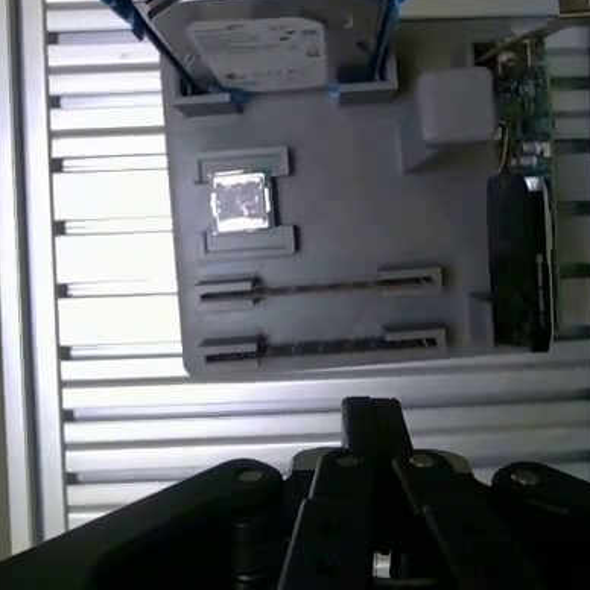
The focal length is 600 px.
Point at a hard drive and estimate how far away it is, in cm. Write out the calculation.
Position in the image: (295, 15)
Edge pixels: (127, 20), (397, 7)
Apparent size = sqrt((397 - 127)**2 + (20 - 7)**2) = 270 px
Physical size ~ 11.0 cm
Depth = focal length * physical size / apparent size = 600 * 11.0 / 270 = 24.4 cm
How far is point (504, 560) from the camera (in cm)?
7.9
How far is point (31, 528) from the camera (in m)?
0.383
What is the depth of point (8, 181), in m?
0.372
